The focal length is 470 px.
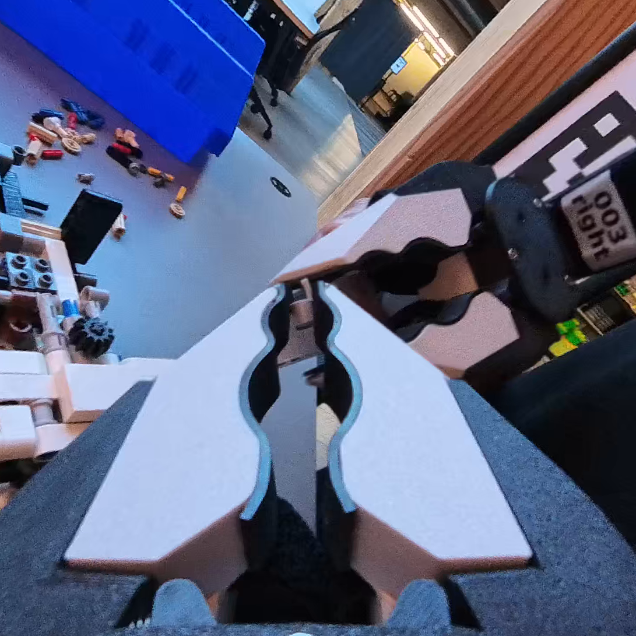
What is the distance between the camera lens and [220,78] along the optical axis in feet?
1.306

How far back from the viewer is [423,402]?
0.091m

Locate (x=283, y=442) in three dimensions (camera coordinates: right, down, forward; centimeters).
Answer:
(-2.2, 8.0, 29.4)

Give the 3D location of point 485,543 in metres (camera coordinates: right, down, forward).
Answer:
(0.024, 0.032, 0.065)

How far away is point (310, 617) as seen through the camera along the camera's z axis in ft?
0.680

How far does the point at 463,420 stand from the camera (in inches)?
3.42

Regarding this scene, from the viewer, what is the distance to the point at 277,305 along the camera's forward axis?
4.81 inches

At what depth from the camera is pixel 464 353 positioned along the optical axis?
0.181 metres

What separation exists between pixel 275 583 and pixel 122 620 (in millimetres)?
174

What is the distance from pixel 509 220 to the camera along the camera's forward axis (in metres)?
0.216

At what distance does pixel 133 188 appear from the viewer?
35.7 cm

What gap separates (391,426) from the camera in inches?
3.34

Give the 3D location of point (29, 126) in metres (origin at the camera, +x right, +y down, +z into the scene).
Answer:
(-0.188, -0.123, 0.308)
